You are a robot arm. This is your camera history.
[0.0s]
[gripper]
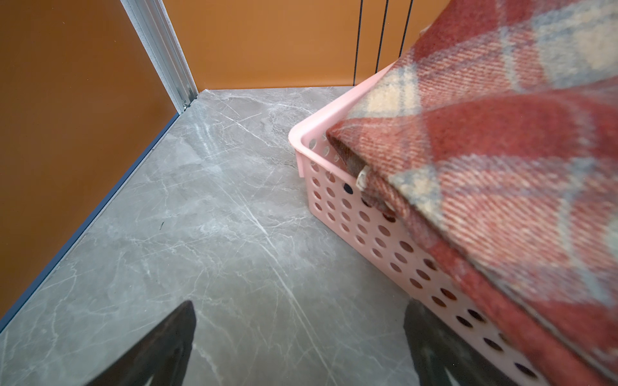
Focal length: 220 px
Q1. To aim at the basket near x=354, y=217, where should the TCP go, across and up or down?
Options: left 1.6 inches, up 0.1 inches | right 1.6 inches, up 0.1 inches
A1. right 1.6 inches, up 0.1 inches

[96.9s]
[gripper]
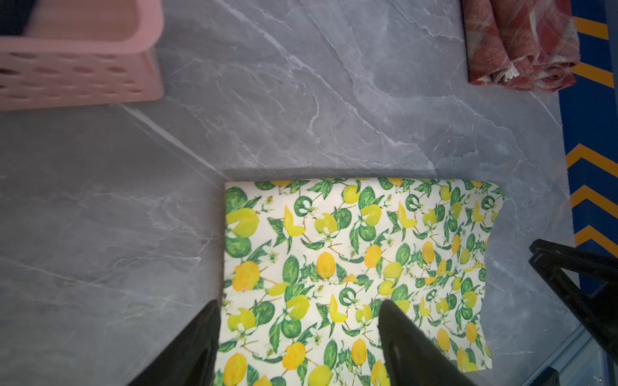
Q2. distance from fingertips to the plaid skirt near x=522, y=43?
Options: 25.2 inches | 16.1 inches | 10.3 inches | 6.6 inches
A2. 16.1 inches

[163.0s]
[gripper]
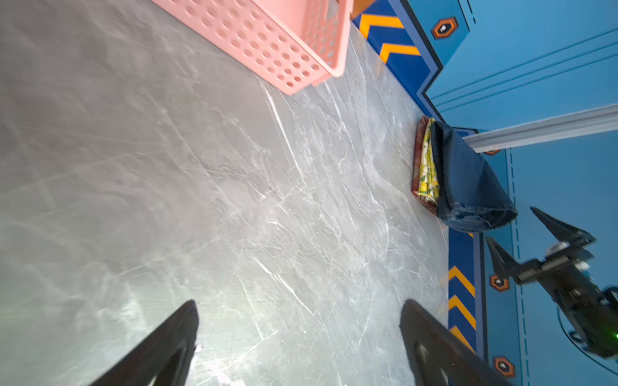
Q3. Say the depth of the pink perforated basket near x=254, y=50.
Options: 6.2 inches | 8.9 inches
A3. 8.9 inches

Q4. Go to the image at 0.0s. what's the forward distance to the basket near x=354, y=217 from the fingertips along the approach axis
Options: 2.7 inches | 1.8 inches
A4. 2.7 inches

